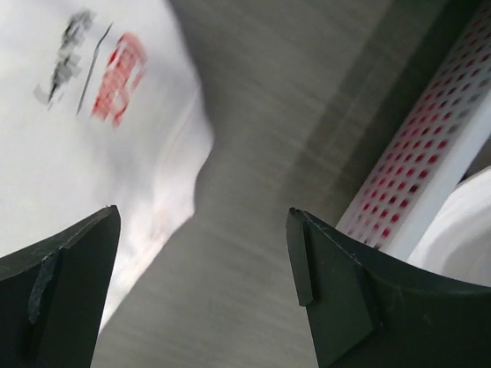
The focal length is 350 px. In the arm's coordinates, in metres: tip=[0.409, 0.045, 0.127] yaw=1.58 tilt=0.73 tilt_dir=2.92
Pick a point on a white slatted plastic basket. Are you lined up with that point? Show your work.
White slatted plastic basket: pixel (429, 155)
Where the gripper would land if lowered straight down: (175, 176)
Error right in the image ≈ 0.147 m
Error up in the image ≈ 0.022 m
Image right, in the arm's axes = (cos(yaw), sin(yaw)) = (cos(1.58), sin(1.58)) = (-0.009, 1.000)
Image up, in the arm's axes = (-sin(yaw), cos(yaw)) = (-1.000, -0.009)
Move = error right × image right + error up × image up = 0.147 × (-0.009, 1.000) + 0.022 × (-1.000, -0.009) = (-0.023, 0.147) m
New position = tip + move = (0.409, 0.045) + (-0.023, 0.147) = (0.386, 0.192) m
Length of the move = √((-0.023)² + 0.147²) = 0.149 m
Lined up (within 0.02 m)? 0.149 ≥ 0.02, so no
